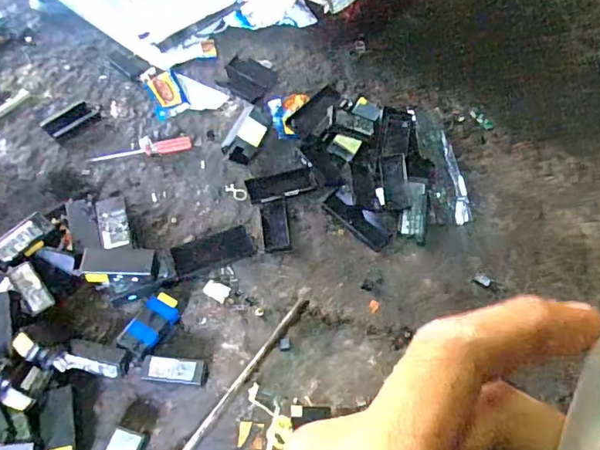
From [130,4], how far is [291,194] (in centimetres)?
61.4

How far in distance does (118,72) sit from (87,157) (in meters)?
0.222

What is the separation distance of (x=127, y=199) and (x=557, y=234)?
748mm

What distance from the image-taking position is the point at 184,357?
723 mm

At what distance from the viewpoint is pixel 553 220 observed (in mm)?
902

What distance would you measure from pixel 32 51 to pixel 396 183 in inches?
31.48

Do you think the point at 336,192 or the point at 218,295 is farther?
the point at 336,192

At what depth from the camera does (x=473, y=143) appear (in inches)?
39.20

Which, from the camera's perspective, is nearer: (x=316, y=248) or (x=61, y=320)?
(x=61, y=320)

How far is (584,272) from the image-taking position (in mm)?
852

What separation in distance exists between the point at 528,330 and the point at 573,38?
1316 mm

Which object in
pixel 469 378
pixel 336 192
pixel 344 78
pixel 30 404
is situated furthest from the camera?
pixel 344 78

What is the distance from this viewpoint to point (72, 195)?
871mm

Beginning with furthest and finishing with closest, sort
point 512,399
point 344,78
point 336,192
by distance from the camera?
point 344,78
point 336,192
point 512,399

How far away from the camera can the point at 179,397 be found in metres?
0.724

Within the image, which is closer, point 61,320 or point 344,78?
point 61,320

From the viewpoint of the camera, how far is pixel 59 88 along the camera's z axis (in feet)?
3.372

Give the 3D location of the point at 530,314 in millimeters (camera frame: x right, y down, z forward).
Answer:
(61, 24, 133)

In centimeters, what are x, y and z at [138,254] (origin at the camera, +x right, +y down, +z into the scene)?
(-25.2, 4.6, 80.7)

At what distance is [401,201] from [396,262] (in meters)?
0.112

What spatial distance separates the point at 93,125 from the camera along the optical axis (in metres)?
0.979

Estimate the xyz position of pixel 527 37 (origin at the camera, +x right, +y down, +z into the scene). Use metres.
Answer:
(0.554, -0.457, 1.230)

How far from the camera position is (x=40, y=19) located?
1.107m
